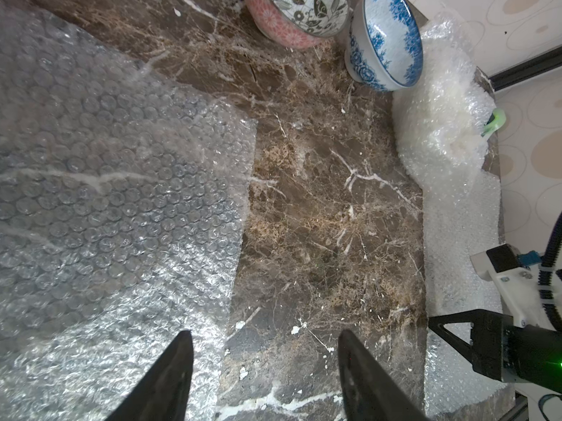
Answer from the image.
> From the camera, how far is the blue-patterned bowl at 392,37?
A) 31 centimetres B) 17 centimetres
A)
> For the fingers to point straight at the blue-patterned bowl, how much horizontal and vertical travel is needed?
A) 17 centimetres to the right and 14 centimetres down B) 17 centimetres to the left and 14 centimetres up C) 17 centimetres to the right and 14 centimetres up D) 17 centimetres to the left and 14 centimetres down
C)
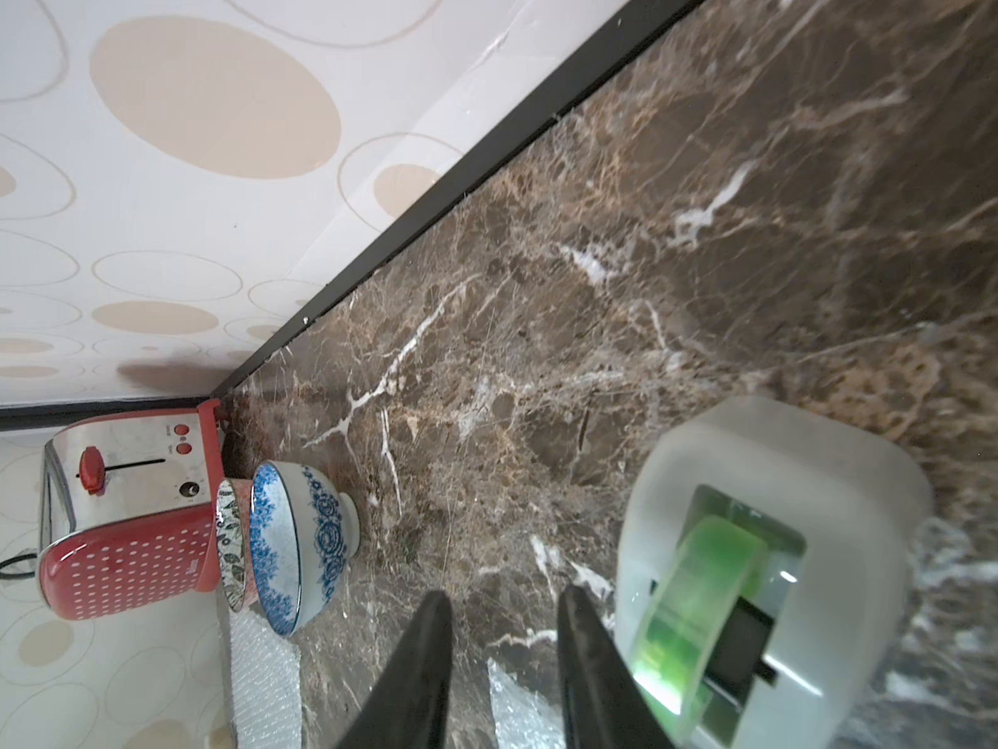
> From the camera, how far is the bubble wrap sheet at 528,721?
A) 20 centimetres B) 88 centimetres C) 10 centimetres D) 42 centimetres
A)
> For the fingers to point straight at the bubble wrap sheet at 528,721, how much horizontal and vertical travel is needed?
A) 1 centimetre to the right and 14 centimetres up B) 1 centimetre to the right and 14 centimetres down
B)
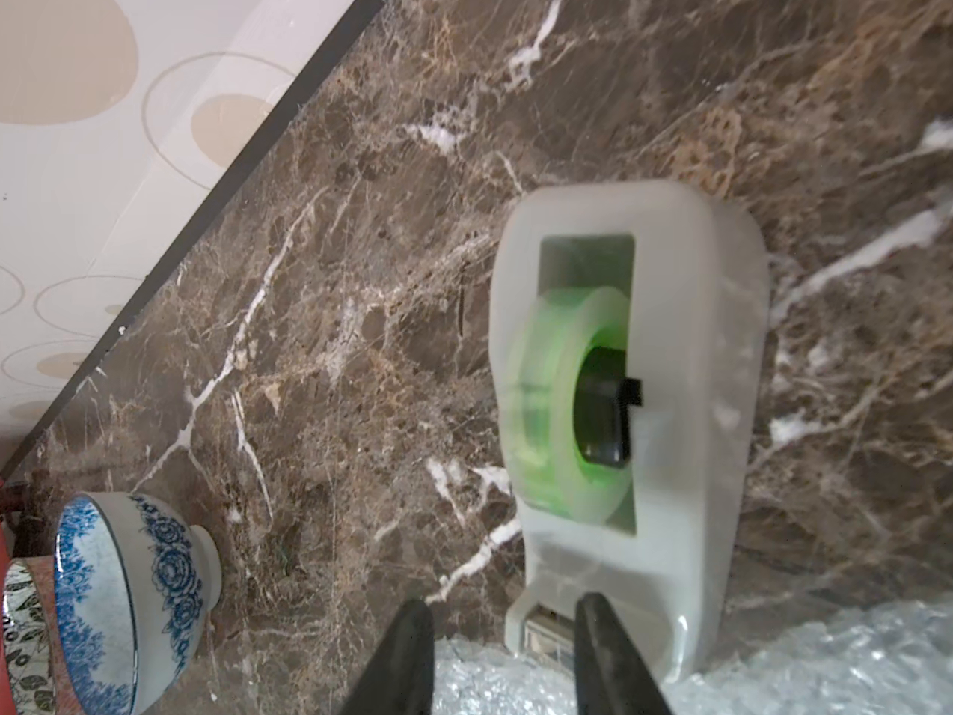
> From the camera, how far is the blue-patterned bowl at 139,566?
A) 43 centimetres B) 14 centimetres C) 24 centimetres
C)
